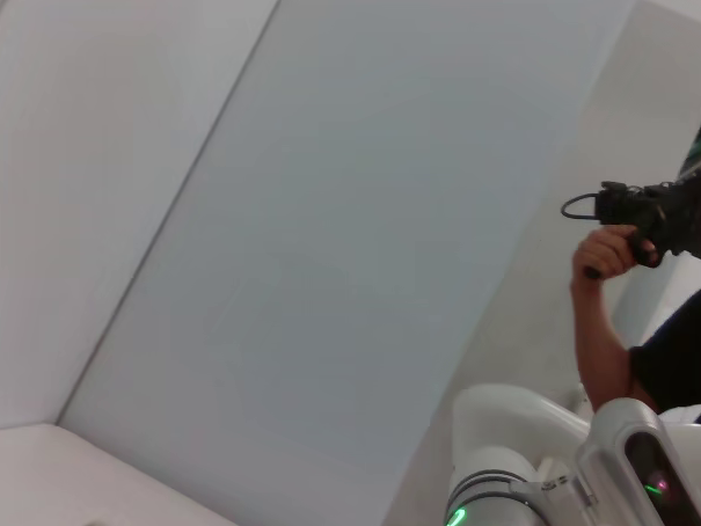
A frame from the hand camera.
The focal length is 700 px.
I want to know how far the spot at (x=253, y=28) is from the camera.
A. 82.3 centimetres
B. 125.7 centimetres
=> A
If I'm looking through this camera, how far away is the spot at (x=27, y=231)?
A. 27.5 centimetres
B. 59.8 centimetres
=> B
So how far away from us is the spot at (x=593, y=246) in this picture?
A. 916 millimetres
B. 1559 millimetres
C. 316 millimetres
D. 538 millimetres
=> A
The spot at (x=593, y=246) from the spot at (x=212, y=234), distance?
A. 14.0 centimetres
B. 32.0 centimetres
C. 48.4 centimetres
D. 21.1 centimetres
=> C
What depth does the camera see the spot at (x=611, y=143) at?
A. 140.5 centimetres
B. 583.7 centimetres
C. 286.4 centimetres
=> A
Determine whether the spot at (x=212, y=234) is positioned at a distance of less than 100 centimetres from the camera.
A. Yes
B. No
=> A
